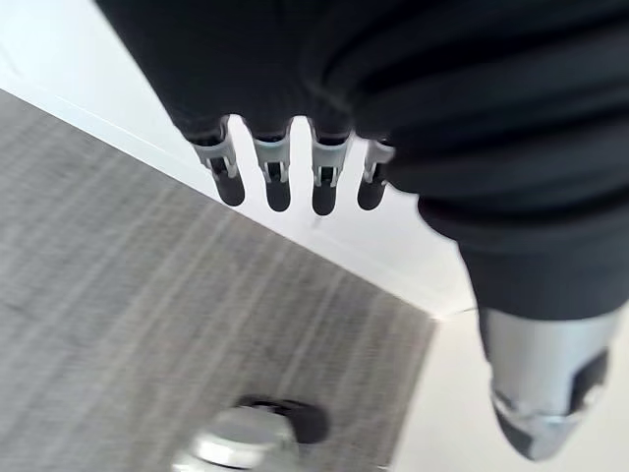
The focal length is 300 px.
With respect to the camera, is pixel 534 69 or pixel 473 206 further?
pixel 473 206

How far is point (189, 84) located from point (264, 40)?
0.98 inches

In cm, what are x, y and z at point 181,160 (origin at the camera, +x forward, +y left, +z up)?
(62.2, 30.0, 17.4)

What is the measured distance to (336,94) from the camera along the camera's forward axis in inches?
2.91

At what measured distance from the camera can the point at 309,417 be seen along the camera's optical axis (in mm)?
568

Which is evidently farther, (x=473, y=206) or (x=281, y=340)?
(x=281, y=340)

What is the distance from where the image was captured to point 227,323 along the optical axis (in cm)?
61.6

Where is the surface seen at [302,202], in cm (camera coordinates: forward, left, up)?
(54.1, 4.1, 7.7)

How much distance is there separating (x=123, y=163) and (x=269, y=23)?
0.793 m

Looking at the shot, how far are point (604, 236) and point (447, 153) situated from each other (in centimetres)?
5.2

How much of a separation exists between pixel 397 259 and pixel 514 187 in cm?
49.4

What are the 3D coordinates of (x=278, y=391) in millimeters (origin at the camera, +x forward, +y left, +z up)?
(590, 91, -294)

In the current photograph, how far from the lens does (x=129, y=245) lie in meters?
0.637

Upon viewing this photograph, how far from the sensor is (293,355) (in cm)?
61.5

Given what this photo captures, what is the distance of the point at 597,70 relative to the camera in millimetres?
63

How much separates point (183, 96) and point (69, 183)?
0.791m

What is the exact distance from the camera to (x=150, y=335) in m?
0.588

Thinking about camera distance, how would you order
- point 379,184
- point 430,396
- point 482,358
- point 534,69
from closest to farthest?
point 534,69 → point 379,184 → point 482,358 → point 430,396

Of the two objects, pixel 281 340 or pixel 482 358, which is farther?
pixel 281 340

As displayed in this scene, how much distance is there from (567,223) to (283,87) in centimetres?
8.6

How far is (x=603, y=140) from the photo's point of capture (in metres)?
0.070

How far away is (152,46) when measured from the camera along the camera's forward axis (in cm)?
6.8

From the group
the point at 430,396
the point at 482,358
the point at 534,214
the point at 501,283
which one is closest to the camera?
the point at 534,214
